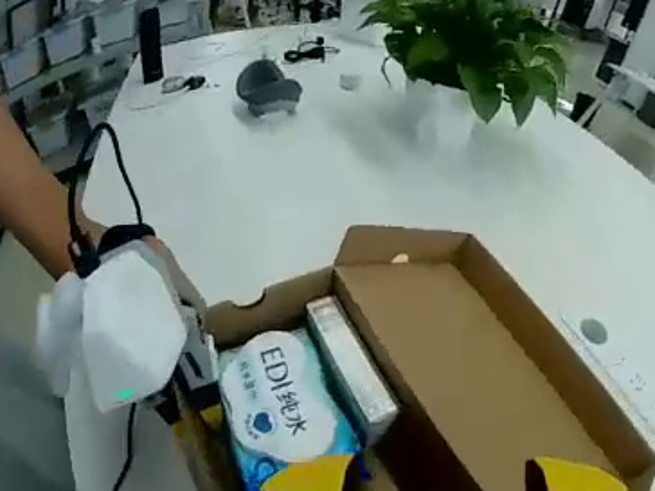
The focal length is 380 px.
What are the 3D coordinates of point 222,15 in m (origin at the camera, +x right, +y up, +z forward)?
(-1.745, 3.292, 4.640)

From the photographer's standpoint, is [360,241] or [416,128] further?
[416,128]

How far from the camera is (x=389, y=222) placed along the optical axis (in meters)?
0.499

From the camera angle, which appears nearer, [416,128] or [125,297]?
[125,297]

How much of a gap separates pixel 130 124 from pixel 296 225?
55.1 centimetres

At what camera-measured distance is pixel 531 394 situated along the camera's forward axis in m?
0.265

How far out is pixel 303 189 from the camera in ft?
1.803

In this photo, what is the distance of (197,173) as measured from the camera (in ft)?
1.921

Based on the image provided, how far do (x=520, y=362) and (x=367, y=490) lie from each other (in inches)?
6.97

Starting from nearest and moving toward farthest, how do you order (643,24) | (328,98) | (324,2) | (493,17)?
(493,17)
(328,98)
(324,2)
(643,24)

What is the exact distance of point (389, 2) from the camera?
0.556 metres

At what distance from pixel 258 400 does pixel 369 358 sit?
9.1 cm

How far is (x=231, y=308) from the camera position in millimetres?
291

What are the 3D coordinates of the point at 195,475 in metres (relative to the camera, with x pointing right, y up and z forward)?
(-0.126, -0.185, 0.268)

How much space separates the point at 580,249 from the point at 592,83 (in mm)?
4554

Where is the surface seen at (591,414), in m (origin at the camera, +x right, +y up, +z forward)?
(0.222, -0.146, 0.246)

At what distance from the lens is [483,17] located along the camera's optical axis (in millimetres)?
483

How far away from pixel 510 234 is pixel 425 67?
29.7 cm

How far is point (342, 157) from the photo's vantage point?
0.619m

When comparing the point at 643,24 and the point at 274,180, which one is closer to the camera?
the point at 274,180

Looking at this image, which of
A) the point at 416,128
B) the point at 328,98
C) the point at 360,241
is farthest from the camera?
the point at 328,98

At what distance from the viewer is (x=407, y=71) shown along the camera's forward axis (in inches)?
22.64

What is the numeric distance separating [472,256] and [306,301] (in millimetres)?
177
